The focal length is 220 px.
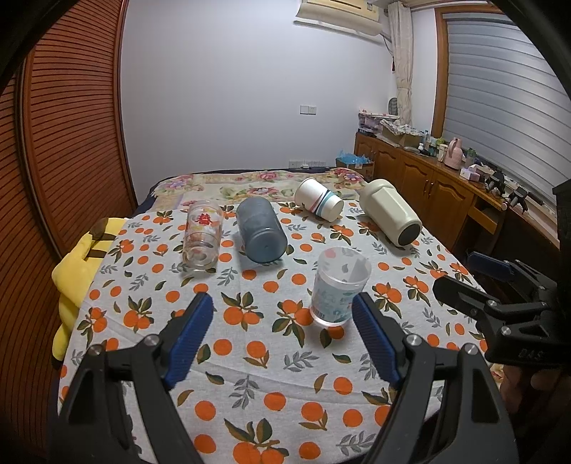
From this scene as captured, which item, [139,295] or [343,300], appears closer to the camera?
[343,300]

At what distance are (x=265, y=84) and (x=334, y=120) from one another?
82.3 cm

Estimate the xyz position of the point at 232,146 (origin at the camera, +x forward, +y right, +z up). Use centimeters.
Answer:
(201.1, -50.8, 90.2)

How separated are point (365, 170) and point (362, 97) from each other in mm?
896

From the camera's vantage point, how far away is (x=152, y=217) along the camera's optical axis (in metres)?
0.420

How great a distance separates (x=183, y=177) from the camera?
1.277m

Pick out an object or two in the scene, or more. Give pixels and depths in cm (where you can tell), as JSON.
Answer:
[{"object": "cream tumbler", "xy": [389, 212], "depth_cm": 37.5}, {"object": "dark blue cup", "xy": [261, 230], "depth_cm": 30.2}, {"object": "orange-print tablecloth", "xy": [250, 357], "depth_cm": 20.6}, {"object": "yellow plush toy", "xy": [82, 261]}, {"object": "printed glass", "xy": [202, 237]}]

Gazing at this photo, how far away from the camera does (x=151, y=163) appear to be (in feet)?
6.118

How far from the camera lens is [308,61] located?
5.350ft

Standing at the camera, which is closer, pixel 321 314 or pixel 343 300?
pixel 343 300

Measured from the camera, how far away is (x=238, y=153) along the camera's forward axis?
6.781ft

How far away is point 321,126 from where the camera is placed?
81.82 inches

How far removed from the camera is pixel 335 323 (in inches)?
9.71

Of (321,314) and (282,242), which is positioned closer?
(321,314)

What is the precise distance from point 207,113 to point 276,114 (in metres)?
0.676

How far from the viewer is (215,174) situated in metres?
1.350

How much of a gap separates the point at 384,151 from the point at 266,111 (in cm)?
119.0

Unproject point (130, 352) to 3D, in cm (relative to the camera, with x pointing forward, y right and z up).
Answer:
(6.2, -6.0, -4.5)
